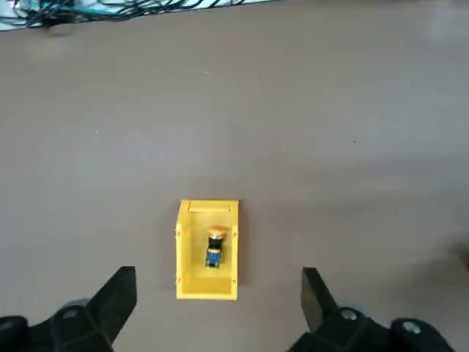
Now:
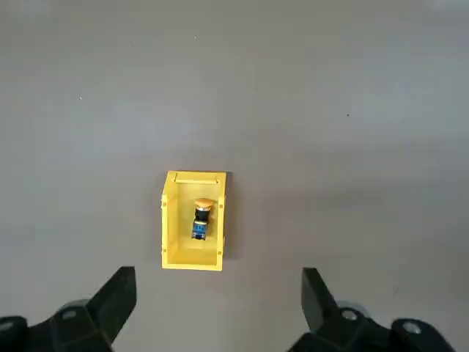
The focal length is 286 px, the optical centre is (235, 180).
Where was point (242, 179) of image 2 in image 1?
[254, 206]
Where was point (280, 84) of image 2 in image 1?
[288, 114]
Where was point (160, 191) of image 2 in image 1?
[175, 220]
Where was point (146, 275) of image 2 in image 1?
[160, 305]
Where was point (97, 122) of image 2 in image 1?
[112, 155]
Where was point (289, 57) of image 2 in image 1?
[295, 88]
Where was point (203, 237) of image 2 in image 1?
[216, 266]
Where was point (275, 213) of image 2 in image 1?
[288, 239]
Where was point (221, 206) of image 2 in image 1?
[235, 233]
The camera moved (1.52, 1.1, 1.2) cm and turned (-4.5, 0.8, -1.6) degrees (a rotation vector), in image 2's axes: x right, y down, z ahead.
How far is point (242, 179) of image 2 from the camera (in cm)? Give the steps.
Match in image 1: (254, 206)
Lens distortion: small
With the camera's turn undone = (254, 206) rotated by (4.5, -0.8, 1.6) degrees = (250, 184)
Parallax in x = 250 − 242 = 8 px, too small to triangulate
Depth ≈ 58.4 cm
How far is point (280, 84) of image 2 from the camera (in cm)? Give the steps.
Match in image 1: (288, 114)
Lens distortion: small
With the camera's turn undone = (288, 114) rotated by (4.5, -0.8, 1.6) degrees = (287, 92)
Parallax in y = 92 − 84 = 8 px, too small to triangulate
Depth ≈ 55.5 cm
